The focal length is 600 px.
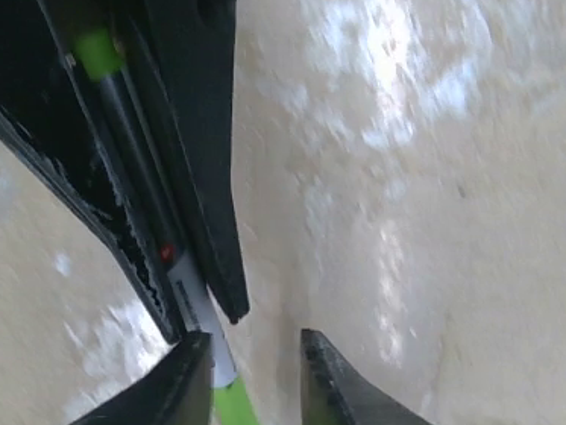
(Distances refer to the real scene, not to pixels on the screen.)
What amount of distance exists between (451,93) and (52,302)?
192 millimetres

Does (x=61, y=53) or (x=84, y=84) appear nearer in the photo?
(x=61, y=53)

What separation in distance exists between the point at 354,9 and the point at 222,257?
0.163m

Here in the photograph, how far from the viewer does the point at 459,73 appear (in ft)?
0.846

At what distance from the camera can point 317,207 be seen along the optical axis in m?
0.253

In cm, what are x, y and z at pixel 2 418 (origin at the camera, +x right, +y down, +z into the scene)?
(-12.3, 9.0, 24.8)

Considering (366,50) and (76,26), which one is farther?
(366,50)

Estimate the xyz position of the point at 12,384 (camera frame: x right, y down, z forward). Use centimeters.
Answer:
(-11.8, 7.5, 24.9)

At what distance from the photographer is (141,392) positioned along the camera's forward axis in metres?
0.095

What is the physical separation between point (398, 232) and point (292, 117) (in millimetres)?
66

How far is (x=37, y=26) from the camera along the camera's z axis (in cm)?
9.5

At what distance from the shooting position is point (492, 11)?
10.25 inches

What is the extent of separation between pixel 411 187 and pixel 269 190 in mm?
59

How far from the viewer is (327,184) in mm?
254

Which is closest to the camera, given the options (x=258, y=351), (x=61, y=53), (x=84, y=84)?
(x=61, y=53)

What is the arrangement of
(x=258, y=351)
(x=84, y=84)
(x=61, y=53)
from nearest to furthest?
1. (x=61, y=53)
2. (x=84, y=84)
3. (x=258, y=351)

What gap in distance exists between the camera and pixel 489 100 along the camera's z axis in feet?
0.840

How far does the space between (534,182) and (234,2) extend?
0.182 meters

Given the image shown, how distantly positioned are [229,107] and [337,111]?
0.465 ft

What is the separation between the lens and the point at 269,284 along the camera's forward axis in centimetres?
25.0

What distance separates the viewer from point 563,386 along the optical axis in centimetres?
24.1

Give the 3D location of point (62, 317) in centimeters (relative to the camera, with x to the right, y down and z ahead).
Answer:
(-9.6, 4.6, 25.2)
